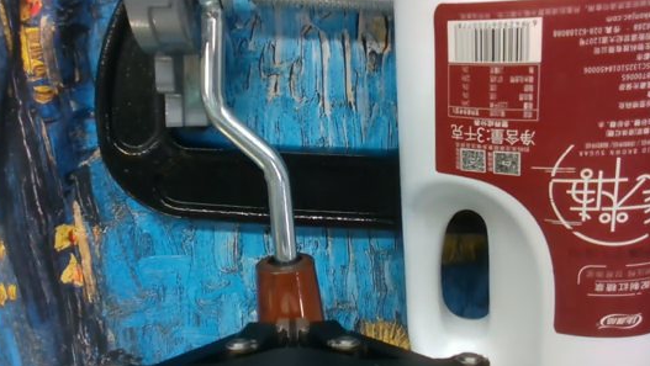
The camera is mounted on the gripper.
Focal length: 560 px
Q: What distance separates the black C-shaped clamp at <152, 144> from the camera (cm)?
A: Approximately 30.4 cm
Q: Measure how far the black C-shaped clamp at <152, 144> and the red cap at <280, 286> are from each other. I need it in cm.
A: Approximately 11.0 cm
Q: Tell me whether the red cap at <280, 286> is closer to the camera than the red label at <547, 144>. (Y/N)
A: N
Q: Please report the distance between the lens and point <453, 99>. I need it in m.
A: Approximately 0.217 m
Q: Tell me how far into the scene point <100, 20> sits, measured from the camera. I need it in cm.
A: Approximately 29.9 cm
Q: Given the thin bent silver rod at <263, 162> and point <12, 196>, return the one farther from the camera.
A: Point <12, 196>
